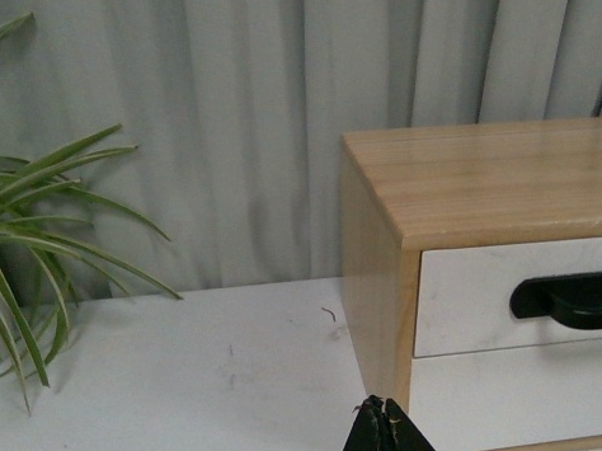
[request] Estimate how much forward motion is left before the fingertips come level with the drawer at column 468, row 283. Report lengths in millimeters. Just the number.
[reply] 191
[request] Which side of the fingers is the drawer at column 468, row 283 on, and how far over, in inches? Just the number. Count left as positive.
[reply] -3.2
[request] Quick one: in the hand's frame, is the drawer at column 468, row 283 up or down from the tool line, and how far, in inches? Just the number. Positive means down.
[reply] 3.2
